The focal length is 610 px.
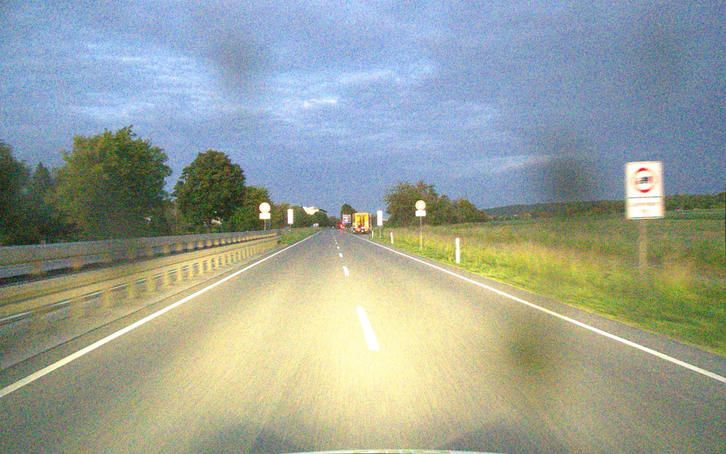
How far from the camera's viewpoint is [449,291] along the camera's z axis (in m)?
14.6

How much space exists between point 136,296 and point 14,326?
3.59 meters

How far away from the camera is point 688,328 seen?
30.9 ft

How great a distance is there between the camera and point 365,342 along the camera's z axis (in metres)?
8.08

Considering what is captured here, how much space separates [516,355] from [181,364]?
387 centimetres

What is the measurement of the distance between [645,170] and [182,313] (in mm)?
10616

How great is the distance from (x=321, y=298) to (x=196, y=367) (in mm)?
6585

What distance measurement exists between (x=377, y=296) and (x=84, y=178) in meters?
43.1

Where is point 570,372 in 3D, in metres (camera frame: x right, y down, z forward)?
(2.13, 1.51, 6.47)

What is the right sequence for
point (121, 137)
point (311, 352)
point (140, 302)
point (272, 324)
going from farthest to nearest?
point (121, 137) → point (140, 302) → point (272, 324) → point (311, 352)

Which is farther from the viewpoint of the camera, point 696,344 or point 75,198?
point 75,198

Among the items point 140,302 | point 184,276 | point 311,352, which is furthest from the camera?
point 184,276

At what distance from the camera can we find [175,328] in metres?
9.07

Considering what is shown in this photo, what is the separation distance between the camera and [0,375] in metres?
6.28

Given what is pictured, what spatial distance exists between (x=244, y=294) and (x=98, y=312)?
3502 millimetres

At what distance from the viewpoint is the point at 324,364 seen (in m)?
6.74

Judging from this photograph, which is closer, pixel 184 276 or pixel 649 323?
pixel 649 323

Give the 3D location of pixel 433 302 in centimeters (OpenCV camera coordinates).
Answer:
(132, 154, 1252)

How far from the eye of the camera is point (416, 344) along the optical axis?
314 inches

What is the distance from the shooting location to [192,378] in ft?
20.3

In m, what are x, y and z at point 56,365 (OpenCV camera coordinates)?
(-3.40, 1.47, 6.66)

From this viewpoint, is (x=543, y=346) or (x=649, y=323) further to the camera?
(x=649, y=323)

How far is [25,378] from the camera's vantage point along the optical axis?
6051 millimetres
